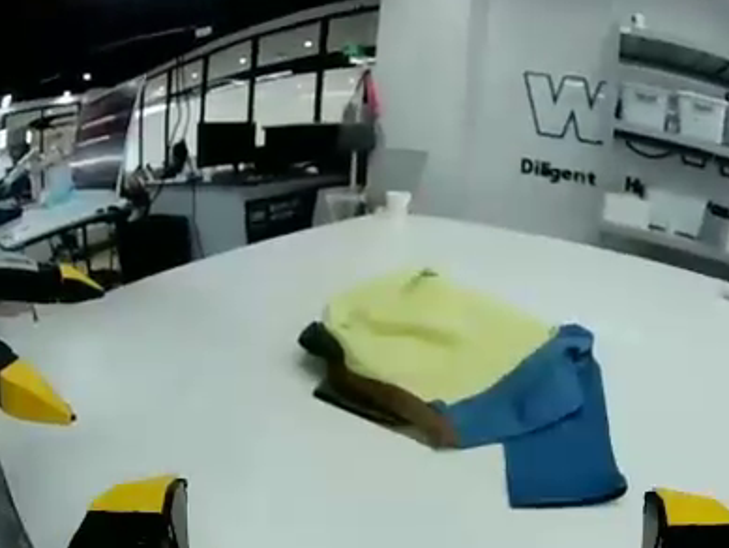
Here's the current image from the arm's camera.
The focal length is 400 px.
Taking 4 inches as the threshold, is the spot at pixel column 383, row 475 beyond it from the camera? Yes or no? Yes
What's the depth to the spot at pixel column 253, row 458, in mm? Approximately 259 millimetres
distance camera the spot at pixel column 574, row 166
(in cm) Approximately 233.3 centimetres
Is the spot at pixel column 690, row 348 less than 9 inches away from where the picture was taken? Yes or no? No
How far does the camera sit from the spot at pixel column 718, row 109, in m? Approximately 1.277 metres
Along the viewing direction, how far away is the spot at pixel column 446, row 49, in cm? Approximately 237.6 centimetres
